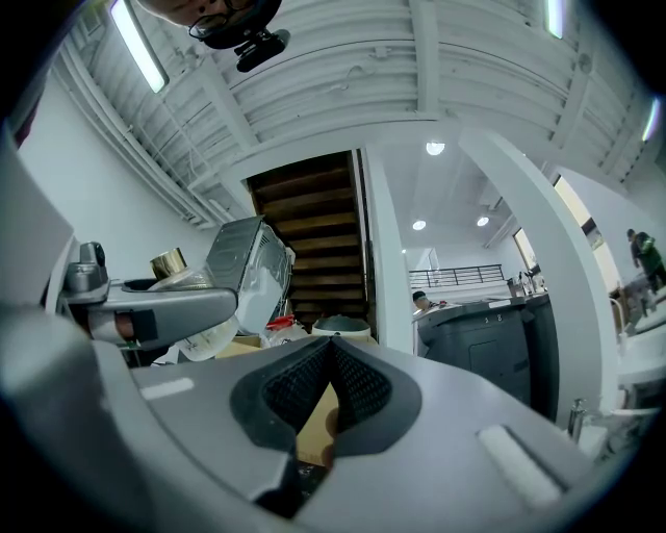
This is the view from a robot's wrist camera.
- Estimate how far from the lens pixel [449, 207] is.
(1) 2.84 m
(2) 4.85 m
- (2)
- Work out how far pixel [224, 222] is from the camera's viewpoint.
(1) 0.23 m
(2) 0.47 m
(3) 2.05 m
(4) 0.98 m
- (3)
- Give me the range from the camera to pixel [439, 201].
(1) 7.65 m
(2) 12.43 m
(3) 4.71 m
(4) 20.19 m
- (3)
